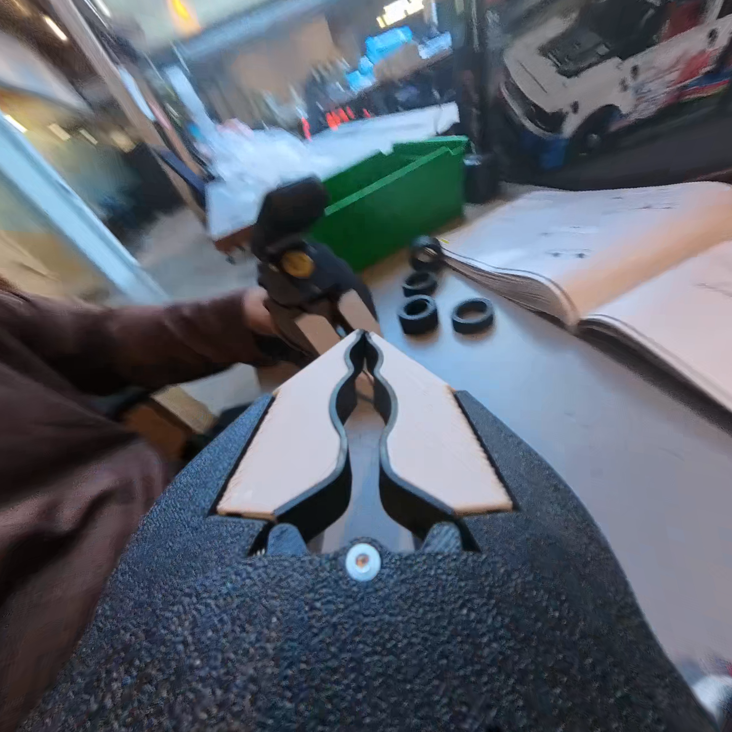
The range from the camera to the surface at <214, 397> is 1.54 metres.
The depth of the surface at <70, 209> is 3.61 metres.
The surface at <264, 314> lies at a distance from the surface at <334, 102> of about 4.33 metres.
distance from the surface at <370, 59> to the surface at <515, 38> is roughly 3.61 metres
The surface at <334, 102> appears at a camera distance of 3.49 metres.
From the camera's viewpoint, the closer of the surface at <515, 38> and the surface at <264, 314> is the surface at <264, 314>.
